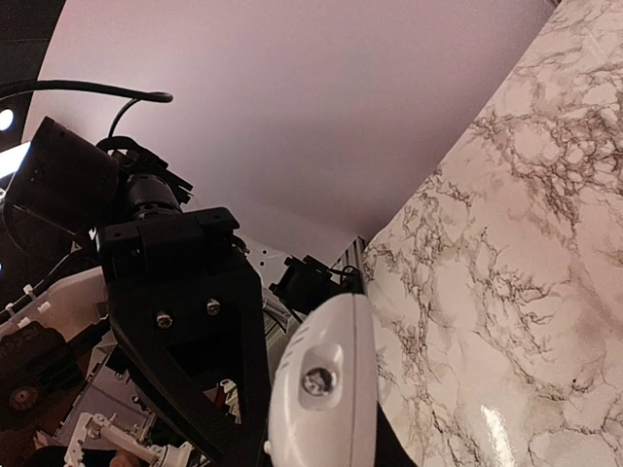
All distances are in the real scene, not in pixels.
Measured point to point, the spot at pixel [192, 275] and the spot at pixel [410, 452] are 0.29 metres apart.
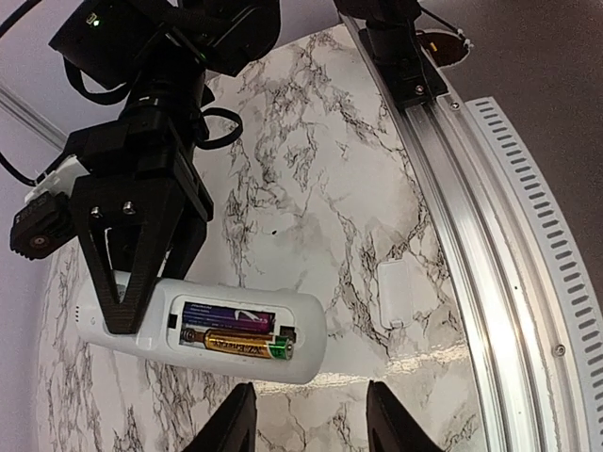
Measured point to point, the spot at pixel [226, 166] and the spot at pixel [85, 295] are 0.30 metres apart.
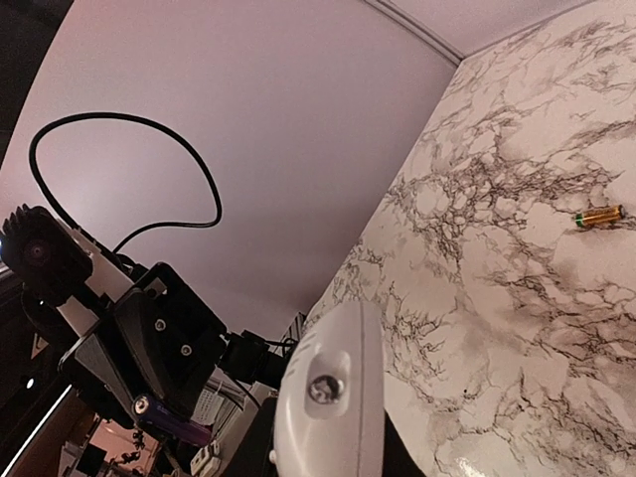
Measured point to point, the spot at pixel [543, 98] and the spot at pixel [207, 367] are 0.44 metres apart.
